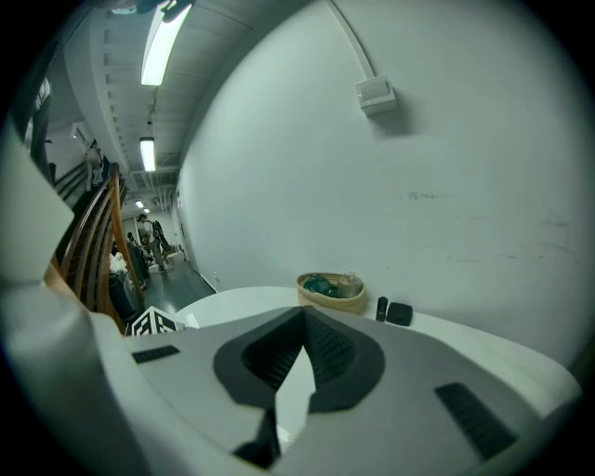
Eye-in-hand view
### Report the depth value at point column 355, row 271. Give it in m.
0.410 m

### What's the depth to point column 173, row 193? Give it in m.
2.999 m

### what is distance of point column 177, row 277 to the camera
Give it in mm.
2398 mm

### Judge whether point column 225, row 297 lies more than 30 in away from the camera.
no

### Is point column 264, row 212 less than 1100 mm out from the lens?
yes

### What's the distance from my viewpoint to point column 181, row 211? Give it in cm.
238.5 cm

